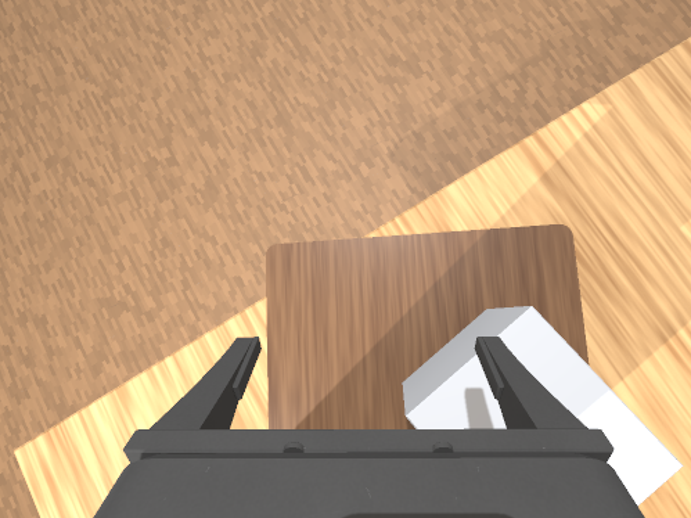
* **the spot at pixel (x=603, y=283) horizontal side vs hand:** right
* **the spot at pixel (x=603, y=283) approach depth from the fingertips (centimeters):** 11
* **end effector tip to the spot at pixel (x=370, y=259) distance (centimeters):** 14
